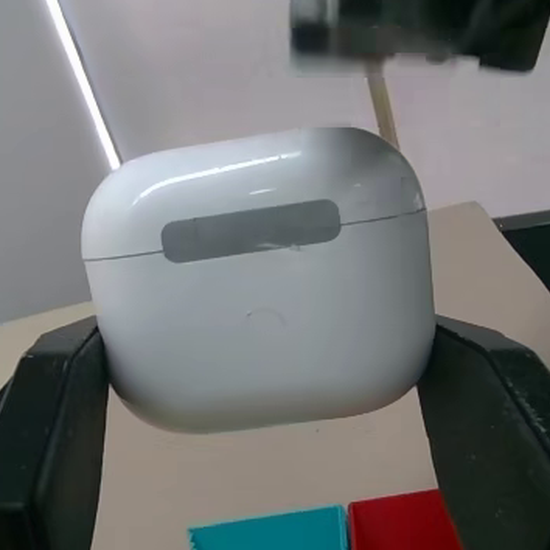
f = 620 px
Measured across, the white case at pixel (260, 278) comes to 4.9 cm.
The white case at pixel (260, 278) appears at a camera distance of 8.5 cm.
